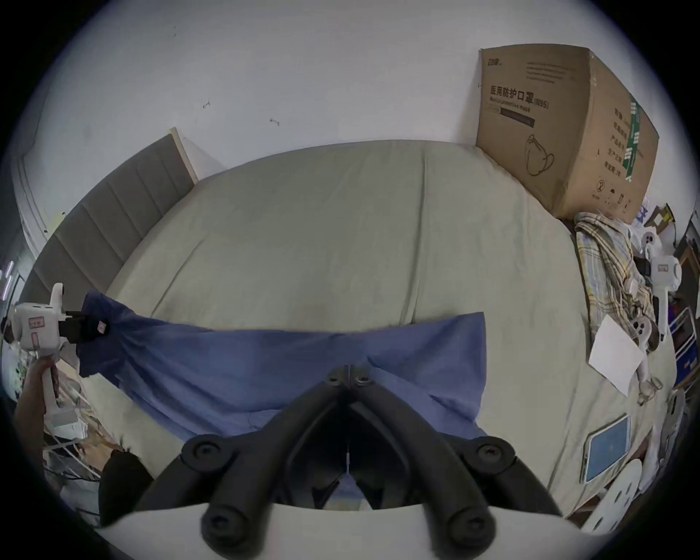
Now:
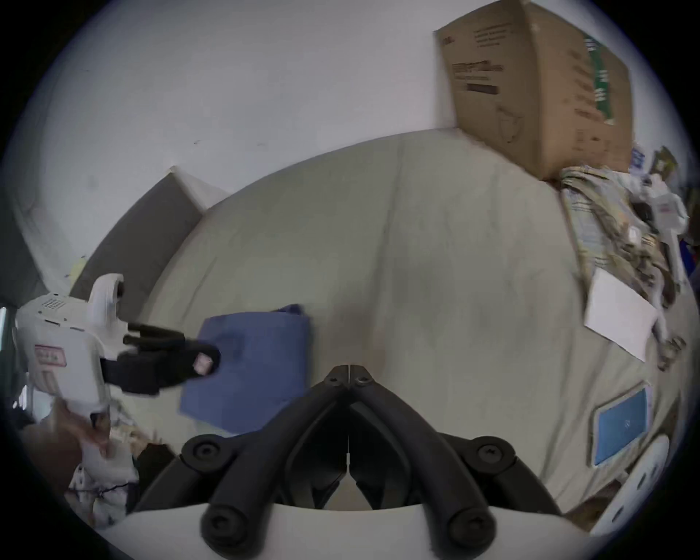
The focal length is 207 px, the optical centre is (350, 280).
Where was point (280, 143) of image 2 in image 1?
[294, 124]
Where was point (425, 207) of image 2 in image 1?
[455, 224]
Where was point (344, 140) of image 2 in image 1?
[361, 135]
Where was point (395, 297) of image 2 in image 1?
[429, 317]
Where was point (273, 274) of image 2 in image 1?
[279, 267]
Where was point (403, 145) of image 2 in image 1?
[424, 153]
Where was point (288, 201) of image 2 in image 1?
[298, 186]
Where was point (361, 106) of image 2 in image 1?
[388, 104]
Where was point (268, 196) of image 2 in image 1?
[273, 177]
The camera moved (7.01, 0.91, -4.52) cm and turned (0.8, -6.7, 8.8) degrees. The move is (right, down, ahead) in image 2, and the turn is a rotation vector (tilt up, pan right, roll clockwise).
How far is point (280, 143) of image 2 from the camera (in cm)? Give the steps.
Match in image 1: (294, 124)
Lens distortion: too large to triangulate
Depth by eye ~ 82.3 cm
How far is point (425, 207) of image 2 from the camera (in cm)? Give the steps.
Match in image 1: (455, 224)
Lens distortion: too large to triangulate
Depth by eye ~ 36.5 cm
